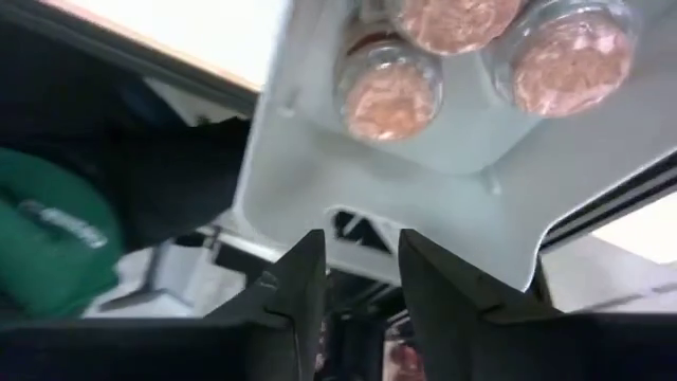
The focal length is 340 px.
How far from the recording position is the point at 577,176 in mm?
151

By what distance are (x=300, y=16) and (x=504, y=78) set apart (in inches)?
3.54

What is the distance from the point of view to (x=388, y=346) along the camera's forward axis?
385 mm

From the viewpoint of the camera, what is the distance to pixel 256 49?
0.173 metres

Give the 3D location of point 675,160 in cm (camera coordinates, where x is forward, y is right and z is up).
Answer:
(17.3, 17.2, 1.5)

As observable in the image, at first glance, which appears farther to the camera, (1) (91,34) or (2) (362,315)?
(2) (362,315)

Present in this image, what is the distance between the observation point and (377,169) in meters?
0.202

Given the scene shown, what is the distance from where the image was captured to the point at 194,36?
0.172 metres

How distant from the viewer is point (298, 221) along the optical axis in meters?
0.157

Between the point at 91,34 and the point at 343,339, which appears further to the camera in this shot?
the point at 343,339

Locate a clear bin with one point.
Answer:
(318, 159)

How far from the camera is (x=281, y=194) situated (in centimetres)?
15.8

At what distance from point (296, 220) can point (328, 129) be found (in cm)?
6.5

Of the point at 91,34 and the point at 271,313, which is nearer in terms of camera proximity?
the point at 271,313

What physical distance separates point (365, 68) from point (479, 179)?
129 millimetres

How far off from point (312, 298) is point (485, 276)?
37mm

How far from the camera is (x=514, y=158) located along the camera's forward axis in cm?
19.2

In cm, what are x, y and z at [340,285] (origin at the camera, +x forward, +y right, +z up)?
(37.0, 0.3, -10.2)
